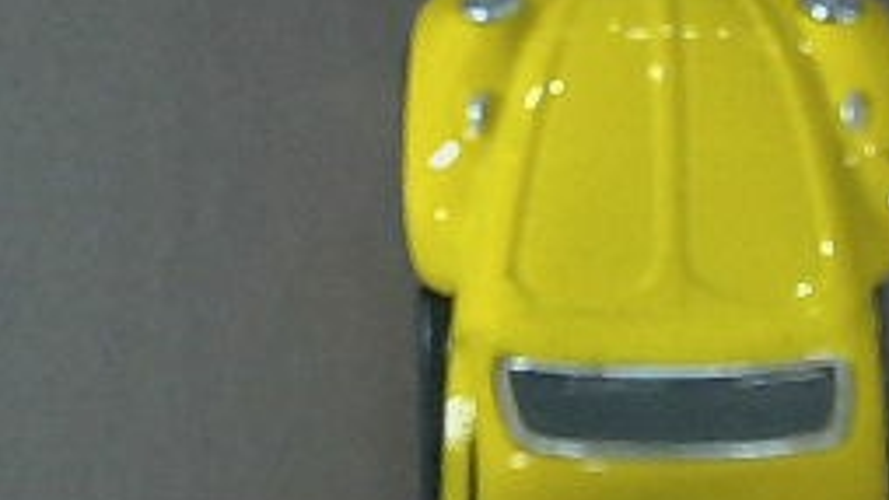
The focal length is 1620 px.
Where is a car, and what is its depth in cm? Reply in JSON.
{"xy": [659, 365], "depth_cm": 13.4}
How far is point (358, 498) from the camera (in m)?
0.172
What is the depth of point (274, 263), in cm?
17.1
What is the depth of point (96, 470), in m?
0.172
